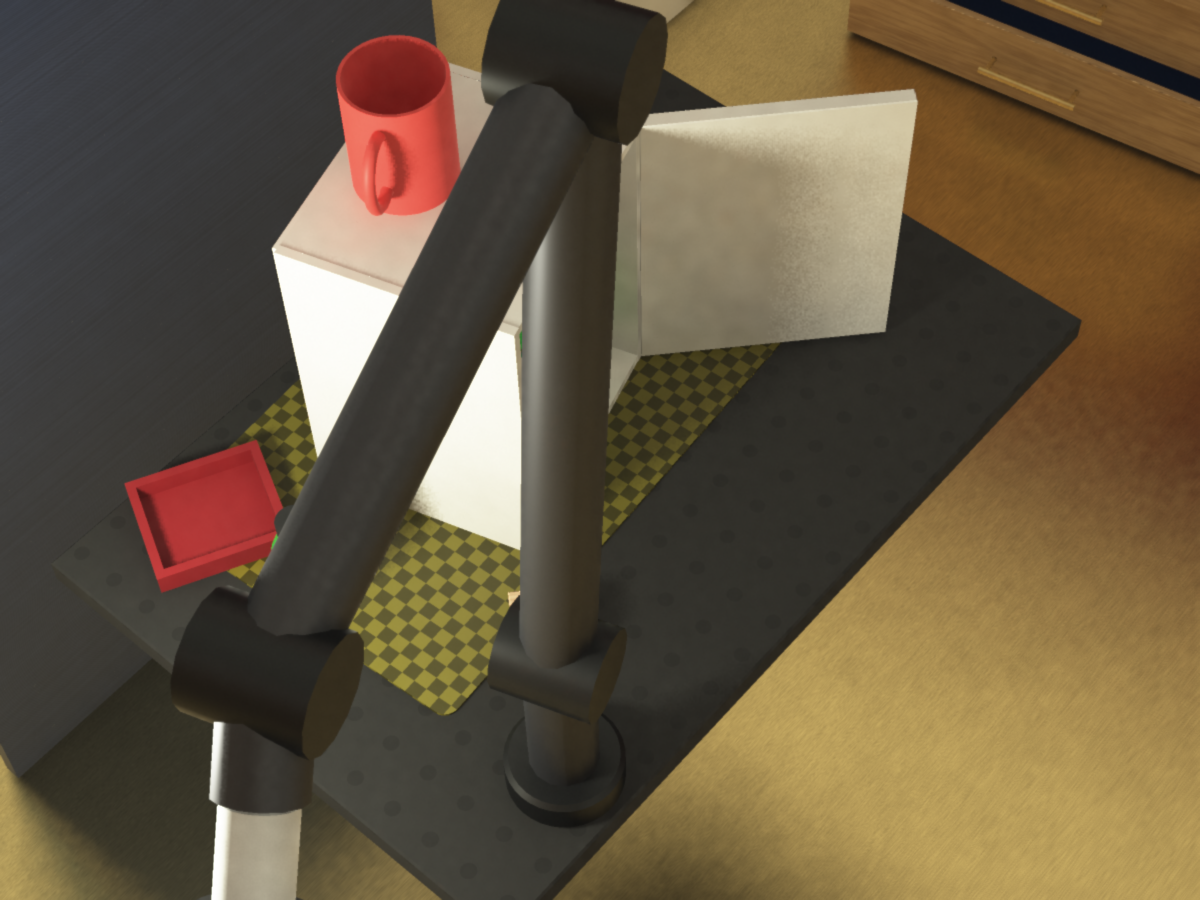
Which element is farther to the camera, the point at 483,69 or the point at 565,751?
the point at 565,751

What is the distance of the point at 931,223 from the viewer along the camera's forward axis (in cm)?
308.2

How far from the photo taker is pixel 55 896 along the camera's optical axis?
8.284 feet

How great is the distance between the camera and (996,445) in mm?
2862

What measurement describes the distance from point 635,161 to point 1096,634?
120.6 centimetres

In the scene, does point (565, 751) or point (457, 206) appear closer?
point (457, 206)

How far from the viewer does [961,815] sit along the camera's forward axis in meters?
2.562

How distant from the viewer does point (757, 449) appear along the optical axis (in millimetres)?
1901

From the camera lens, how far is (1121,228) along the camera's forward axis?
307.0cm

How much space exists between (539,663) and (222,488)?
45.7cm

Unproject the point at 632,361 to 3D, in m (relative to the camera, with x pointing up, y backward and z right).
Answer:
(0.078, -1.945, 0.029)

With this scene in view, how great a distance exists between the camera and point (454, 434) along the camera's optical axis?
1.742 meters

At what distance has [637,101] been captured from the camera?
3.849 feet

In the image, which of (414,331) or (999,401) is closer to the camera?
(414,331)

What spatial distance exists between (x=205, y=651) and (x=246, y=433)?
77.8cm

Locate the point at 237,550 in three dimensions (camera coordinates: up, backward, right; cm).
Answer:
(-8.3, -182.4, -30.0)

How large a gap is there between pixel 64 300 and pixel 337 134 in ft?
1.245
